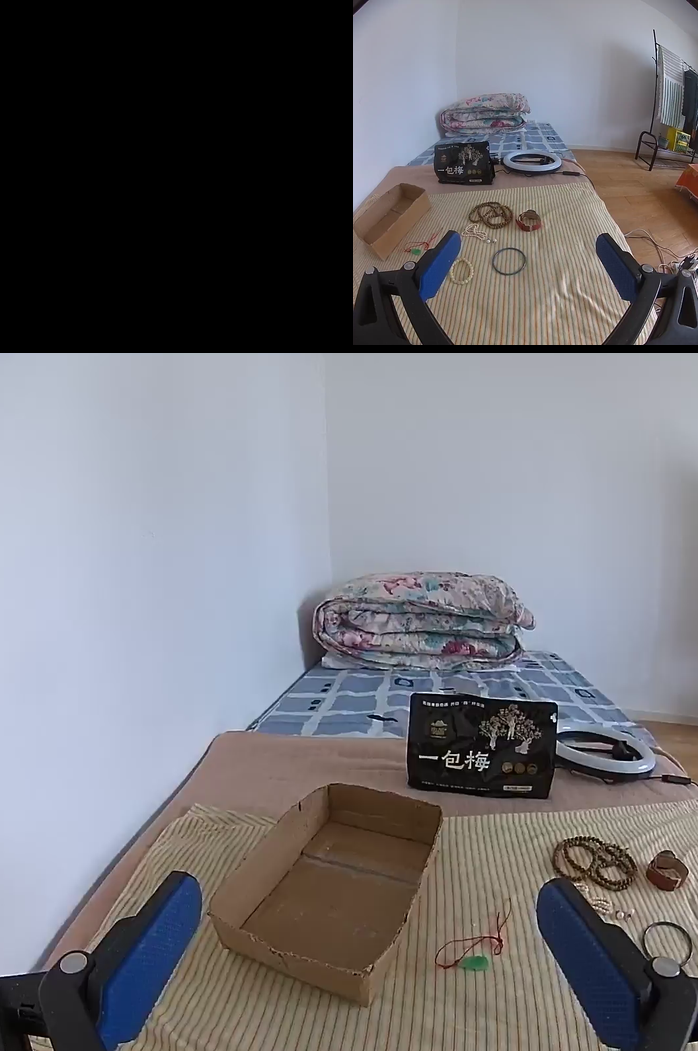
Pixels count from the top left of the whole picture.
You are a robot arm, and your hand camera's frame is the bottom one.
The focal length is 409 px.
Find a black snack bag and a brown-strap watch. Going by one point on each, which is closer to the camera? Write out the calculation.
Black snack bag: pixel (483, 750), depth ≈ 61.2 cm
Brown-strap watch: pixel (666, 869), depth ≈ 42.8 cm
Compare the depths: 42.8 < 61.2
Closer: brown-strap watch
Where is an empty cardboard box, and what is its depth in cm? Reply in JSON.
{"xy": [328, 874], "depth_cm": 46.7}
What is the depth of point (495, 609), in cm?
119.5
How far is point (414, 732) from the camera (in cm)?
62.8
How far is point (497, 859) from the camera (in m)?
0.486
